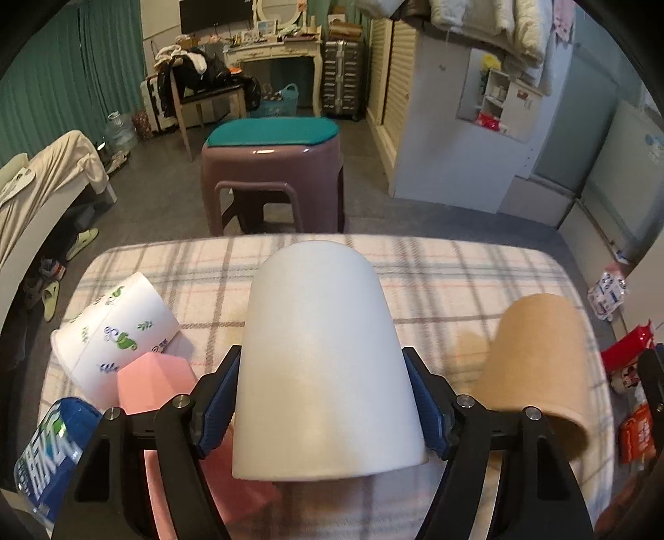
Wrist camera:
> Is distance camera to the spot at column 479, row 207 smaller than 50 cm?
no
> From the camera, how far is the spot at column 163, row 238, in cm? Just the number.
97.2
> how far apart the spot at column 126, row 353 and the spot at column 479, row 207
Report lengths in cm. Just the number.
142.7
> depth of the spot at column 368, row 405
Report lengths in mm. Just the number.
74
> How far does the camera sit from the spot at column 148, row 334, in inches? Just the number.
5.0
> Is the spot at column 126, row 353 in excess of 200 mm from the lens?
no
